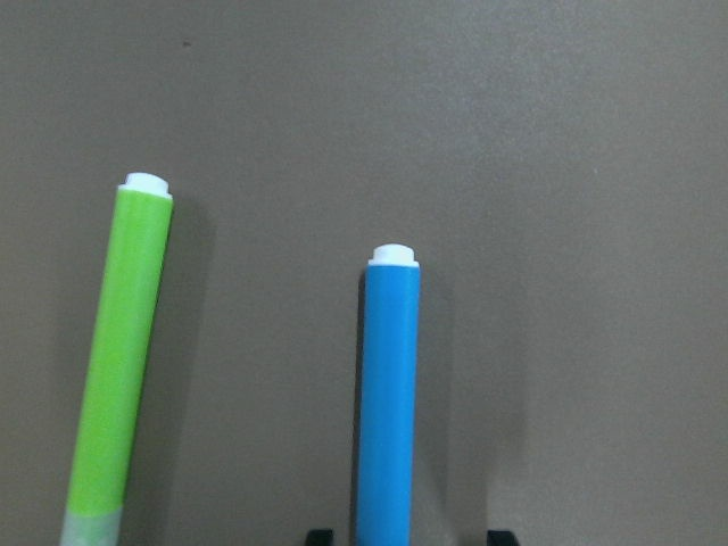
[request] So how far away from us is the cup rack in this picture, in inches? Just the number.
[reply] not in frame
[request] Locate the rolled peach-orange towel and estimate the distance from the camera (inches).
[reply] not in frame
